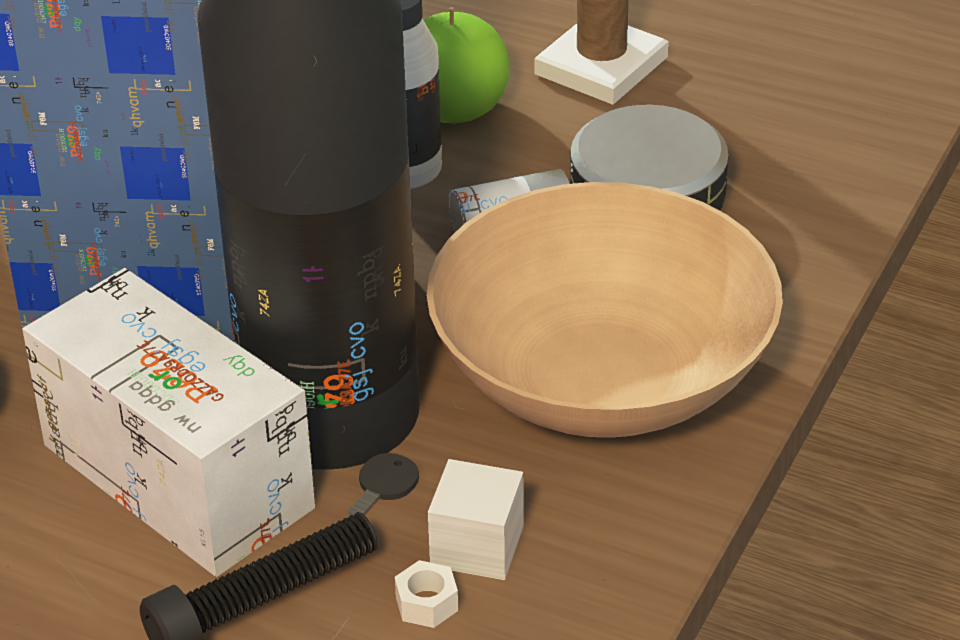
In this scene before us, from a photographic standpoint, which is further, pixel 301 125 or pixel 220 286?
pixel 220 286

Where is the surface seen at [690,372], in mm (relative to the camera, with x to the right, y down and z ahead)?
(105, 26, 1158)

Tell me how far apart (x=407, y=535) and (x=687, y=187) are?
0.265 metres

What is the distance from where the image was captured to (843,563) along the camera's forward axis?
89.64 inches

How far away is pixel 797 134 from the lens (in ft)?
4.326

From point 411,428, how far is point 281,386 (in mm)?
106

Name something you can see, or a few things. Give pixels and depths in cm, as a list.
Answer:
- bowl (604, 306): 119.7 cm
- box (172, 419): 103.4 cm

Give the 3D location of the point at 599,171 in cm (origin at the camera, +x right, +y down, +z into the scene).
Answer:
(6.4, -7.9, 123.7)

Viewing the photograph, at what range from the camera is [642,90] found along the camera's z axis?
1354 mm

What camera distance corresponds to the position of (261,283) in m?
1.051

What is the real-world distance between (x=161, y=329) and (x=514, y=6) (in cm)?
43.0

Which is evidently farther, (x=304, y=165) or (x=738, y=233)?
(x=738, y=233)

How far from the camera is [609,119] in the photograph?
127.3cm

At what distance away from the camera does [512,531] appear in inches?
41.75

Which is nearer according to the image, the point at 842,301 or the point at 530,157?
the point at 842,301

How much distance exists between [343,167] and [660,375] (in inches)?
9.22

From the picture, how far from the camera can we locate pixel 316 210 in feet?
3.332

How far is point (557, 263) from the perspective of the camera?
47.19 inches
